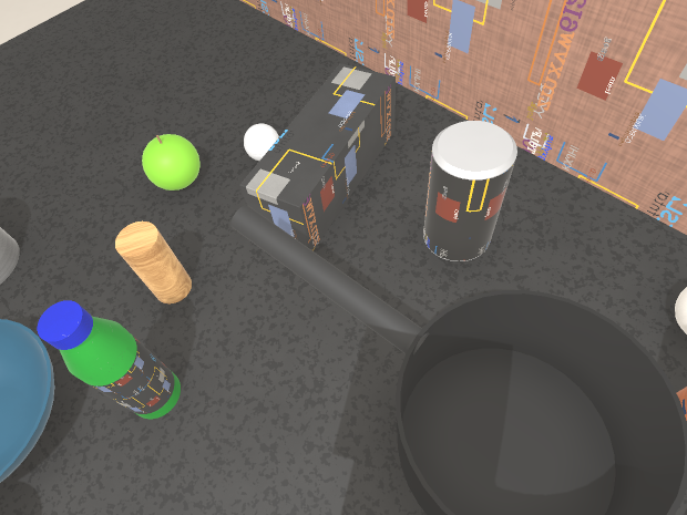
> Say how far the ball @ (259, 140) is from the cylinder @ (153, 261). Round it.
roughly 20 centimetres
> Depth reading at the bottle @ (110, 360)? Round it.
32 centimetres from the camera.
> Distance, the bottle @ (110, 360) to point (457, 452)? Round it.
Straight line: 27 centimetres.
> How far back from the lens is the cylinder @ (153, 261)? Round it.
About 41 centimetres from the camera.
